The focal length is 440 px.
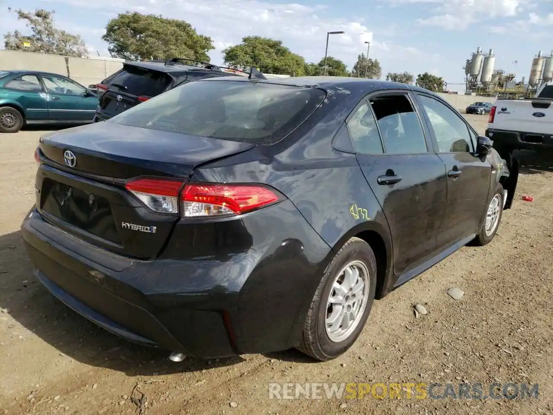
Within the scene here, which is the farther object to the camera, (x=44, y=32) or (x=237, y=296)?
(x=44, y=32)

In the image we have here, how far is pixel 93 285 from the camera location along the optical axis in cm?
223

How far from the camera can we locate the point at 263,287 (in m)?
2.12

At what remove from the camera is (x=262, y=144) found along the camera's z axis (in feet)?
7.62

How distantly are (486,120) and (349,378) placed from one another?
3257 centimetres

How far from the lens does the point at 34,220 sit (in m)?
2.74

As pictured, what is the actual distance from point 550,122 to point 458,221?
5992mm

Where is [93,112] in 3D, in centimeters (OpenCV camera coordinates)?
(-499, -259, 1209)

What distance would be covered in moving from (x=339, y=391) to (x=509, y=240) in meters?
3.70

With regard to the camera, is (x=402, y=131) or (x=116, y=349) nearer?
(x=116, y=349)

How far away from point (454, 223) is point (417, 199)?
2.89 ft

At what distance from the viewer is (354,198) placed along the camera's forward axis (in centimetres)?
256

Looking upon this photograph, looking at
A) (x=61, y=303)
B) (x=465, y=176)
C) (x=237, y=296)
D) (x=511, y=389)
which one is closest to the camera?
(x=237, y=296)

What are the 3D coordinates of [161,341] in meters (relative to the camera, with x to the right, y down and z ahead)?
(-0.55, 0.65, 2.13)

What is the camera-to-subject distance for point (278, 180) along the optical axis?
2209 millimetres

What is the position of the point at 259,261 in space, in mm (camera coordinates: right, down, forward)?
(-80, 256, 2090)

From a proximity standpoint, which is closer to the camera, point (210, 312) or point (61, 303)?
point (210, 312)

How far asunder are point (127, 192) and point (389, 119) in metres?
1.96

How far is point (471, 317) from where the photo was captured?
3373mm

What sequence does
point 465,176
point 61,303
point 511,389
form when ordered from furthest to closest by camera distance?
point 465,176, point 61,303, point 511,389

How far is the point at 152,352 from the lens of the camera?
2.70 metres

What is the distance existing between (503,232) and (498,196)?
852 mm

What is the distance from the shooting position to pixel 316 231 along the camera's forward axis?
2309mm
